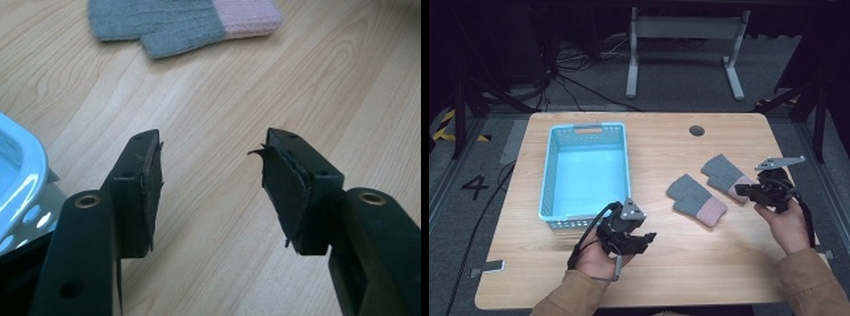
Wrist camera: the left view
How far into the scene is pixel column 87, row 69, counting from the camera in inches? 8.4
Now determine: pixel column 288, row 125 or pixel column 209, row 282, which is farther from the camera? pixel column 288, row 125
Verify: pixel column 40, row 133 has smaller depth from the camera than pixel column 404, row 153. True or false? True.
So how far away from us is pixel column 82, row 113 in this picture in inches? 7.7
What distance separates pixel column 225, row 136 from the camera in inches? 8.1
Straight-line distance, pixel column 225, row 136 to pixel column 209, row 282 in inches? 3.8
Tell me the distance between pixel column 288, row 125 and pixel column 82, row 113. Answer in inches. 5.9
